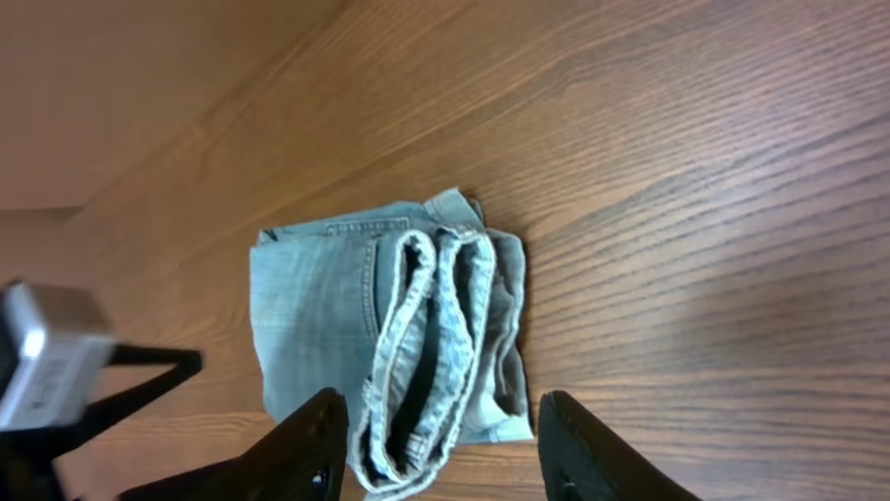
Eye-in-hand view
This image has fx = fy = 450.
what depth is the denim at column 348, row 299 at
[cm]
37.0
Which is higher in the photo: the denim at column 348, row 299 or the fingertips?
the denim at column 348, row 299
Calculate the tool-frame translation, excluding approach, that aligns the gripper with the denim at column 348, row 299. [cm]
7.8 to the left; 12.1 down
